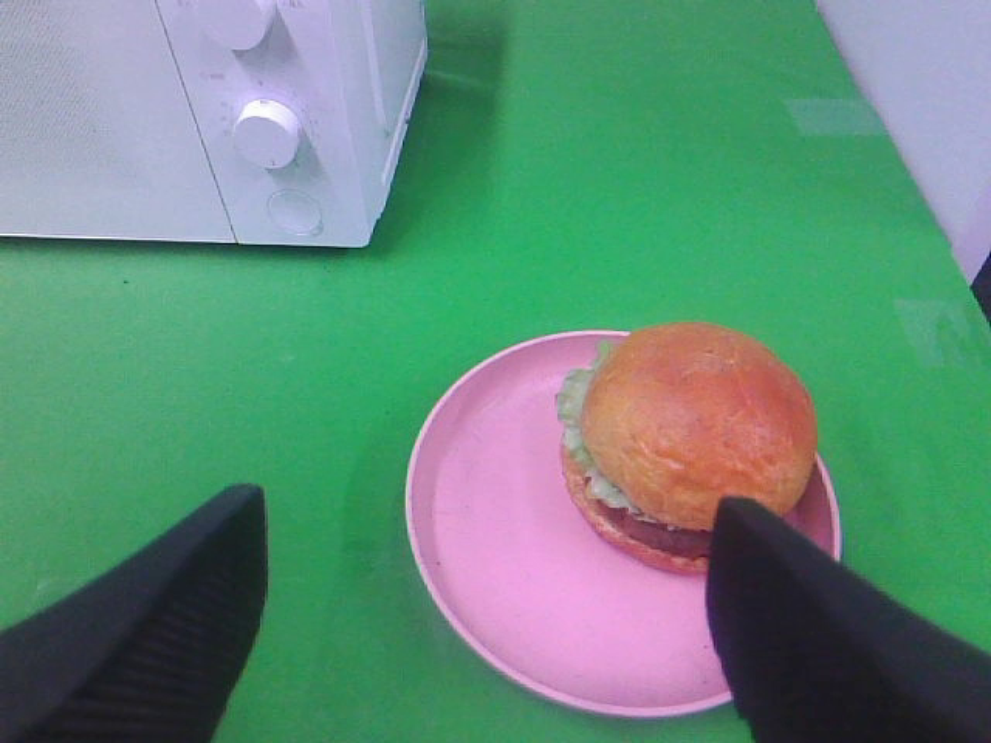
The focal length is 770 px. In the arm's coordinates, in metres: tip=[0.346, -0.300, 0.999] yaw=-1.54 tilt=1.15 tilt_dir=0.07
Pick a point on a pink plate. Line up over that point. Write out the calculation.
Pink plate: at (496, 528)
Going straight down, the gripper lands: below the picture
Error right in the picture ≈ -0.014 m
Error up in the picture ≈ 0.143 m
Picture right, in the arm's axes = (cos(yaw), sin(yaw)) = (cos(-1.54), sin(-1.54)) = (0.031, -1.000)
Picture up, in the arm's axes = (-sin(yaw), cos(yaw)) = (1.000, 0.031)
Move = error right × picture right + error up × picture up = -0.014 × (0.031, -1.000) + 0.143 × (1.000, 0.031) = (0.143, 0.018) m
Target = tip + move = (0.346, -0.300) + (0.143, 0.018) = (0.489, -0.282) m
Length of the move = √(0.143² + 0.018²) = 0.144 m
Already lined up (within 0.02 m)? 0.144 ≥ 0.02, so no
